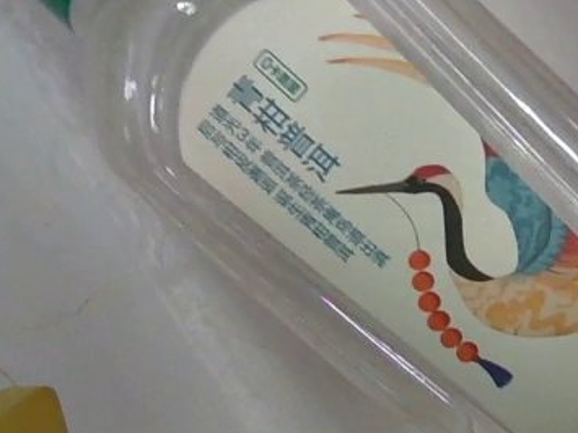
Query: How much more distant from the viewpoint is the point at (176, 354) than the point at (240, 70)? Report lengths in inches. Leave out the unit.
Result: 3.0
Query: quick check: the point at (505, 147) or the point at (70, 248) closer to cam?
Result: point at (505, 147)
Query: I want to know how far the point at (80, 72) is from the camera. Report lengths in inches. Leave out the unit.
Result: 5.9
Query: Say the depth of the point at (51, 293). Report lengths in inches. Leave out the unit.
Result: 6.4
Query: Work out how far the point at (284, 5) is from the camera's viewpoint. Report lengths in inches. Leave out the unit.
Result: 3.3
